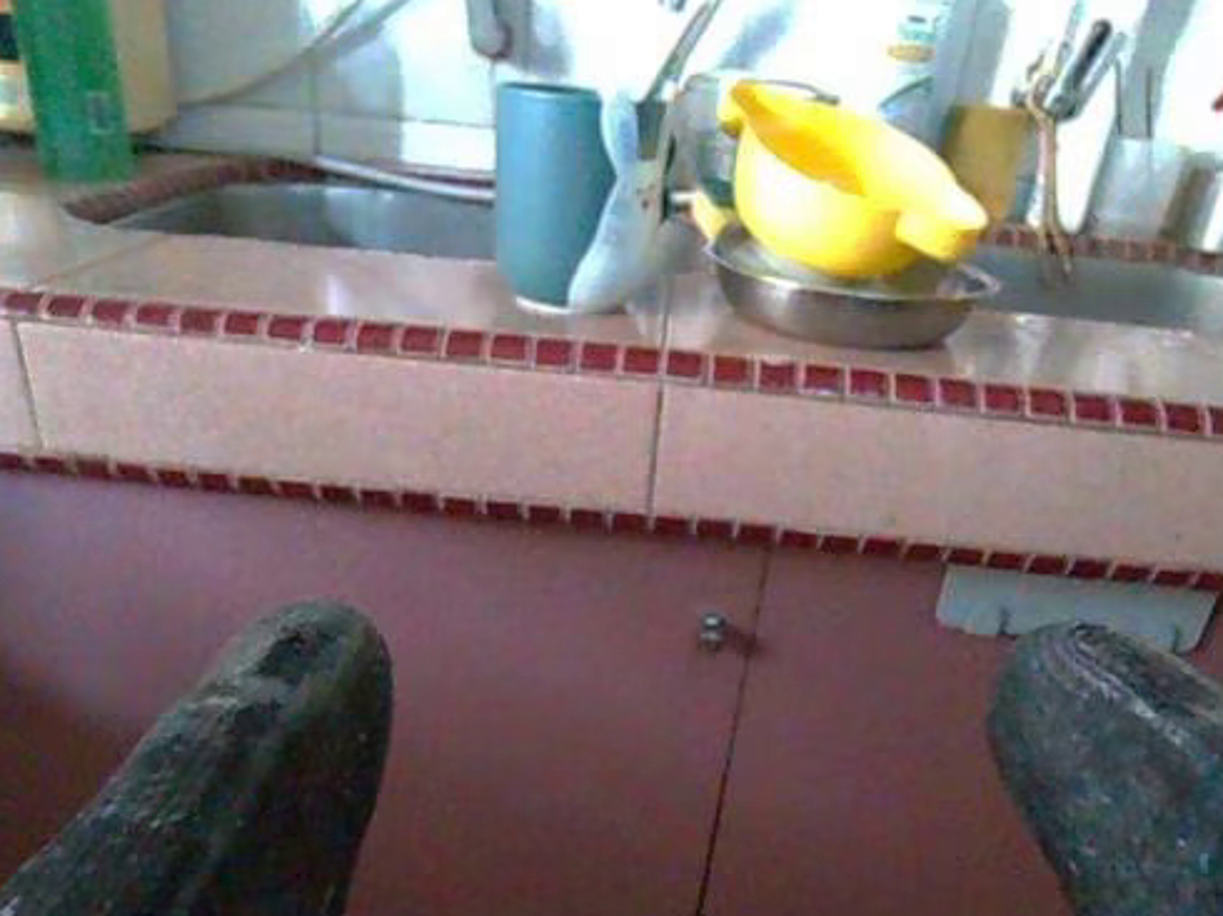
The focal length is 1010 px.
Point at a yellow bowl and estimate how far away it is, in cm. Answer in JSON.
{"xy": [834, 193], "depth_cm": 44.7}
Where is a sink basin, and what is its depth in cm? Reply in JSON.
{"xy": [1111, 293], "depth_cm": 86.1}
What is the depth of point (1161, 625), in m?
0.520
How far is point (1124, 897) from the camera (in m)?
0.078
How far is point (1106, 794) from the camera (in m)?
0.082
